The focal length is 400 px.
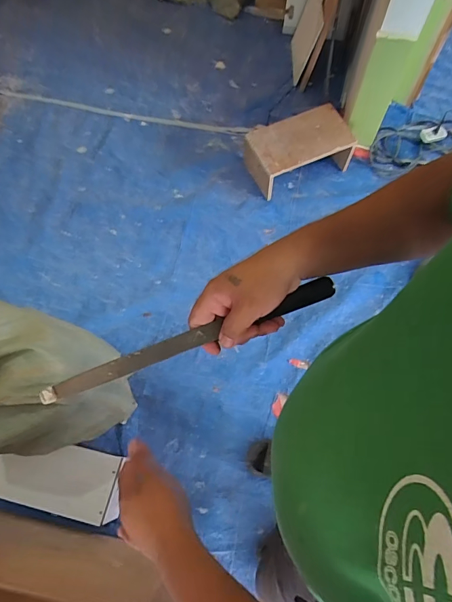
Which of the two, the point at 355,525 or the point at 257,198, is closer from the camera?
the point at 355,525

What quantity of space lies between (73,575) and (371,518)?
753 mm

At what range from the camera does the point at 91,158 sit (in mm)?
1716

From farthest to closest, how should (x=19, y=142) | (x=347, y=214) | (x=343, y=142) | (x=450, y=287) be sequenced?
(x=19, y=142), (x=343, y=142), (x=347, y=214), (x=450, y=287)

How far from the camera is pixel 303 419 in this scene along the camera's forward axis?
34.4cm

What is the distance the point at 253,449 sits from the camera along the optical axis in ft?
4.012

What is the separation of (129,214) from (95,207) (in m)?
0.163

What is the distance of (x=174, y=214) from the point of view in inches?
62.36

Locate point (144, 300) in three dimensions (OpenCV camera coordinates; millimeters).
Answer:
(-301, -1, 1467)

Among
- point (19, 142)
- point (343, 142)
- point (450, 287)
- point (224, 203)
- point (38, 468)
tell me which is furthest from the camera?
point (19, 142)

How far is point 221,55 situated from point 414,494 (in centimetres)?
208.6

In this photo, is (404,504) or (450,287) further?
(450,287)

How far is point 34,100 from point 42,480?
1.641 m

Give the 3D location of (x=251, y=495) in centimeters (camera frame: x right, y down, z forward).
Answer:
(8.1, 60.6, 122.9)

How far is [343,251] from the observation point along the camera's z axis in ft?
1.364

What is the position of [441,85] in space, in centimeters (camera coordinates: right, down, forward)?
(95.8, -95.4, 174.7)

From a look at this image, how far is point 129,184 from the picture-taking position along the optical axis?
1643mm

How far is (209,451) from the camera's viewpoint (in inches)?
50.55

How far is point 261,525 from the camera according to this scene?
3.924ft

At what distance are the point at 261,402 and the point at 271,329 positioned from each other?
95.3 centimetres

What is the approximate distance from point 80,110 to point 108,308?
3.219 feet

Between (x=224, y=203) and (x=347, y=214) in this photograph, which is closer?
(x=347, y=214)

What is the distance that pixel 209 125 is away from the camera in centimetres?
173.6
